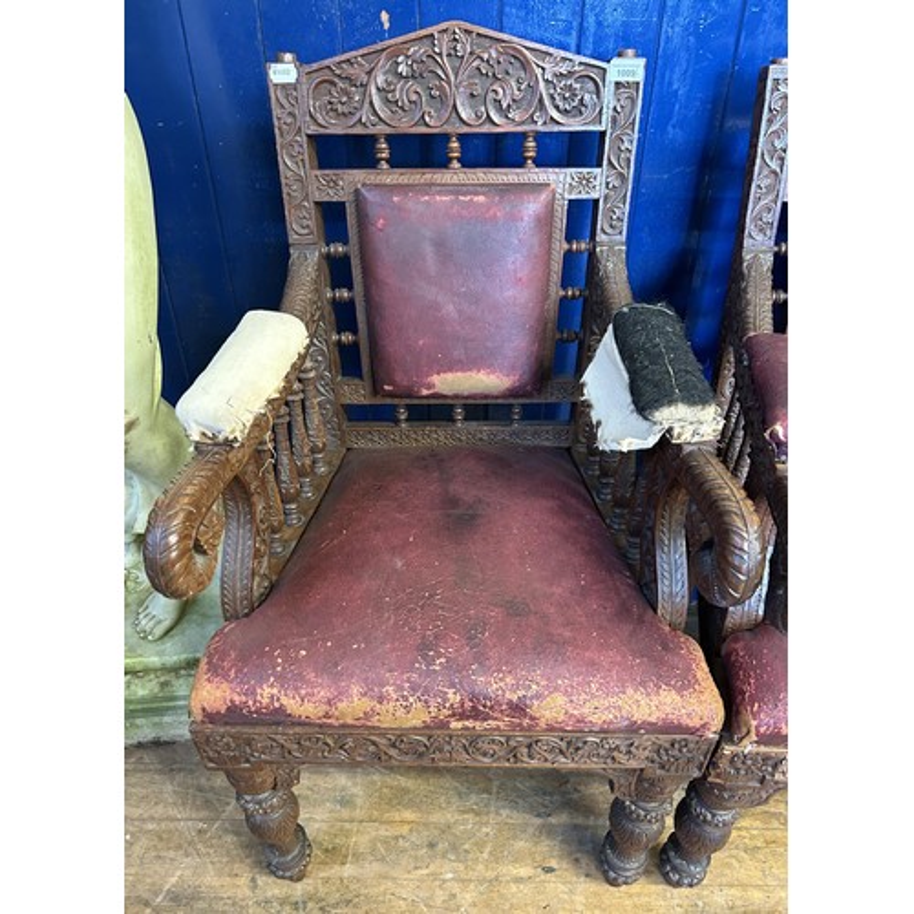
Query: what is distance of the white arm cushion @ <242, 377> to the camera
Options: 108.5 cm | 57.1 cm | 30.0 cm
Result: 108.5 cm
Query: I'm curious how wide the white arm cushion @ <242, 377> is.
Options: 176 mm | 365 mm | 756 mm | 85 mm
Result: 85 mm
